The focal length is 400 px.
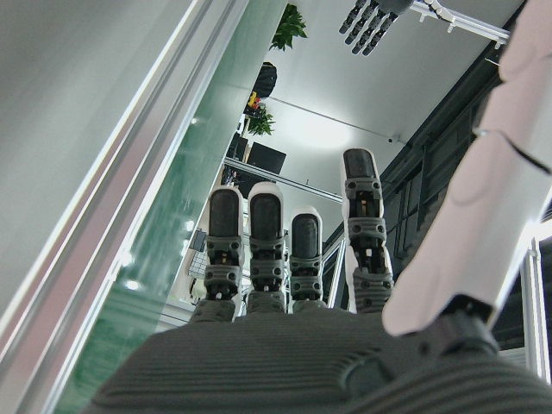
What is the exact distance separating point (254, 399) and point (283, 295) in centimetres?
11.9

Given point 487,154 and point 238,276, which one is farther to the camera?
point 238,276

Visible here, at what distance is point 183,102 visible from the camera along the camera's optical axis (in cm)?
31.6

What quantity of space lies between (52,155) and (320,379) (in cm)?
57.0

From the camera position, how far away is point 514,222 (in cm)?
7.9

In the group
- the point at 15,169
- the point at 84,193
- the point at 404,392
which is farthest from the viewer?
the point at 15,169

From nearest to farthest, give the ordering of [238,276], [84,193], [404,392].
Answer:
[404,392], [238,276], [84,193]

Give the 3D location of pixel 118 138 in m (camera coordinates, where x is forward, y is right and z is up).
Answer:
(0.289, -0.115, 0.052)

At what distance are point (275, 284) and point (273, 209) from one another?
0.137 feet

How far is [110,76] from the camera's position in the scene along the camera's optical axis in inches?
25.17

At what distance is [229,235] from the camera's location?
0.208 m

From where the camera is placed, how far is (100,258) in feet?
0.799

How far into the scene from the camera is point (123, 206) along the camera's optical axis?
26.1cm

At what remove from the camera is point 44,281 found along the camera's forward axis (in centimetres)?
23.0

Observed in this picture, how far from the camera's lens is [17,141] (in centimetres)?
47.9

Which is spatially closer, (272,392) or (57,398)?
(272,392)

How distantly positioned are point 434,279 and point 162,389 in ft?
0.202

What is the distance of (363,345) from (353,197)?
0.108m

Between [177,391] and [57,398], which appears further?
[57,398]

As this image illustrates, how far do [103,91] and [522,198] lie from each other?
665 mm

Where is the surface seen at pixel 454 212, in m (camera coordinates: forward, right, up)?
(0.084, 0.037, -0.001)

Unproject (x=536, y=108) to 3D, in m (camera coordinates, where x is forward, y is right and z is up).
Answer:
(0.081, 0.053, 0.021)

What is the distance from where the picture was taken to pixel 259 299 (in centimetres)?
18.8
